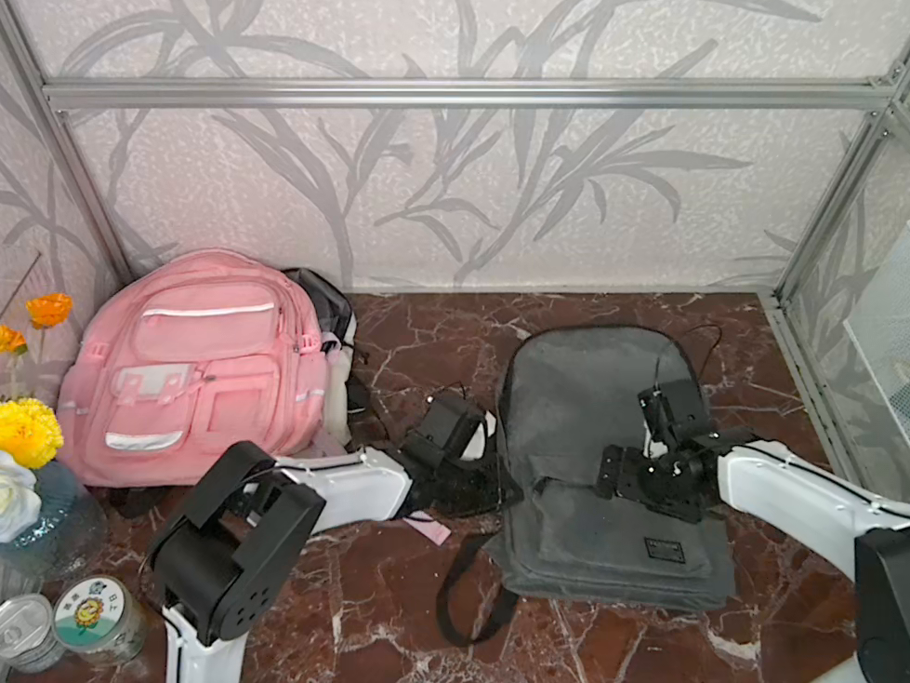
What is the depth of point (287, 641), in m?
0.849
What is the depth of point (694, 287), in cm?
127.3
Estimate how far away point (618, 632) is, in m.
0.859
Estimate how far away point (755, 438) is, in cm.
66.7
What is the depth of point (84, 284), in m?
1.122
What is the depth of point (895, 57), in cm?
93.8
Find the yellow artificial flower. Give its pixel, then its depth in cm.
(27, 428), 68.3 cm
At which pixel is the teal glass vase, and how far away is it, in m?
(68, 531), 0.952 m
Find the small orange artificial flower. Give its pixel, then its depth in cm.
(50, 308), 75.1 cm
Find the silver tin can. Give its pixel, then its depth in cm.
(21, 627), 80.9 cm
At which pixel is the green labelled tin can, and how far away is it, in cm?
(99, 619), 78.2 cm
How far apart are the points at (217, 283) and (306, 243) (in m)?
0.166
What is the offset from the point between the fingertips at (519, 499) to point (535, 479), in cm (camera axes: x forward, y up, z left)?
1.6, 2.4, -2.5
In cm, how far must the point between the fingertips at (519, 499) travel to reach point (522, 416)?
13.5
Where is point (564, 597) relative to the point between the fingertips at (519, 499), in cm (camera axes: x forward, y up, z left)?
-5.9, -11.3, -5.1
